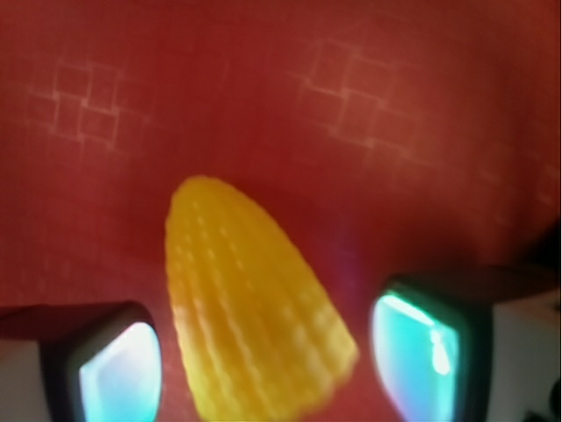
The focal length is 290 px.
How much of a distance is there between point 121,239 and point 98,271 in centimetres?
1.2

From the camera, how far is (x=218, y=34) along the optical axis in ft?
0.21

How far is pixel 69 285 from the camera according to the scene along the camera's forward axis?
0.258 ft

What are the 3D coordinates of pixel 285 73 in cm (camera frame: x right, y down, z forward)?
(0.4, -3.2, 6.4)

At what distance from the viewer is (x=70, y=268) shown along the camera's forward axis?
0.08 meters

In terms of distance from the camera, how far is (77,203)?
74 millimetres

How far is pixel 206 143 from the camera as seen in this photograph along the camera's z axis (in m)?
0.07

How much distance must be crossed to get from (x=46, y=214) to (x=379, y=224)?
0.285 ft

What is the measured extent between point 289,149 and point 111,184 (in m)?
0.04

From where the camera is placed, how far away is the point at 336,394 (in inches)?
3.12

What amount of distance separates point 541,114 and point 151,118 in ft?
0.30

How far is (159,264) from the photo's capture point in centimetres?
7.5

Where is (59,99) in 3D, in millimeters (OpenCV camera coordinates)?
(-52, -29, 68)

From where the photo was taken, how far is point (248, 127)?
2.63 inches

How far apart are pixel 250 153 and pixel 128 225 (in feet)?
0.12

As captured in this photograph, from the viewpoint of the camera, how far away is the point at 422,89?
62 mm

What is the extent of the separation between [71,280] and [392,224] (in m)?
0.09

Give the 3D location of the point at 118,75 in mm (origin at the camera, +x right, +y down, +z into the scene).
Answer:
(-35, -33, 66)
